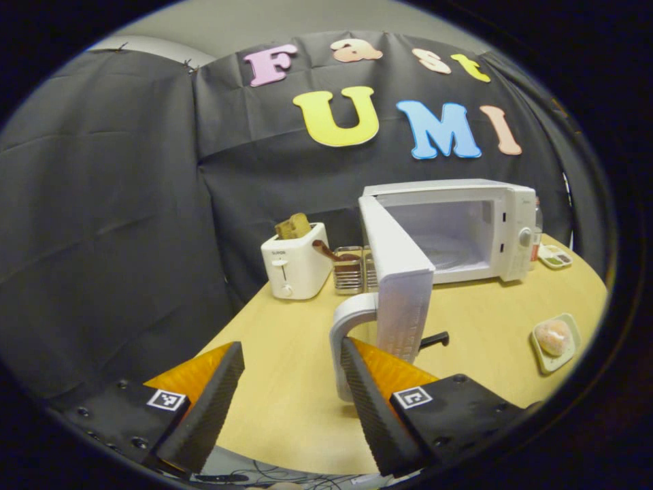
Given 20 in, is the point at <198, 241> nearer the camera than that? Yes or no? no
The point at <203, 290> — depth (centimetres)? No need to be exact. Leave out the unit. 75
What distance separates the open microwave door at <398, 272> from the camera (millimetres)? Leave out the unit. 111
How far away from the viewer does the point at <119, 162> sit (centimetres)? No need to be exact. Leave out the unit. 41
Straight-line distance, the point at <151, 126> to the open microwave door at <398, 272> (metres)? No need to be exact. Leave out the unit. 0.97
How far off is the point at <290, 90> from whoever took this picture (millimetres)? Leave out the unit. 759
